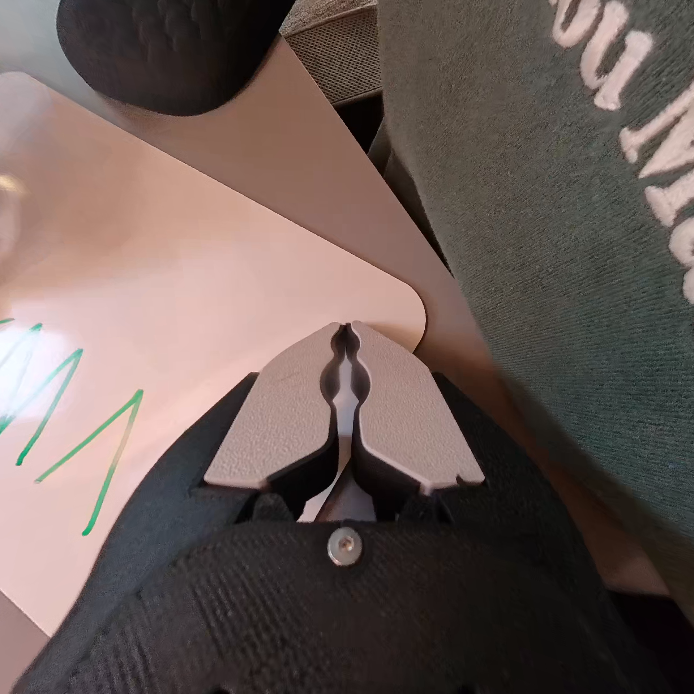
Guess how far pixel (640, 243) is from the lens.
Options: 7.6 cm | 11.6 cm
7.6 cm
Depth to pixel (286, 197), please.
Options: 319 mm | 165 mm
165 mm
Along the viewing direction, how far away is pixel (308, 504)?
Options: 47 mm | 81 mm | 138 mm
138 mm
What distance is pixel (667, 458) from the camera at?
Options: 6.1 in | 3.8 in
3.8 in
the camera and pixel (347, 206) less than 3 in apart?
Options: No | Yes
No
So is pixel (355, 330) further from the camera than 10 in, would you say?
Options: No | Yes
No
